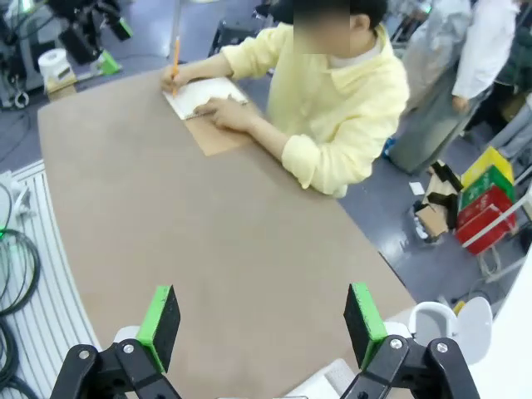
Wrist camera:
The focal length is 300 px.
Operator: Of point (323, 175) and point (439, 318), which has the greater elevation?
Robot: Point (439, 318).
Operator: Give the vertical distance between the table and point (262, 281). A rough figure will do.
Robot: 0 millimeters.
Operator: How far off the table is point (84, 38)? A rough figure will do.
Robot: 350 millimeters.
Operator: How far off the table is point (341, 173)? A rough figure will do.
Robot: 70 millimeters.
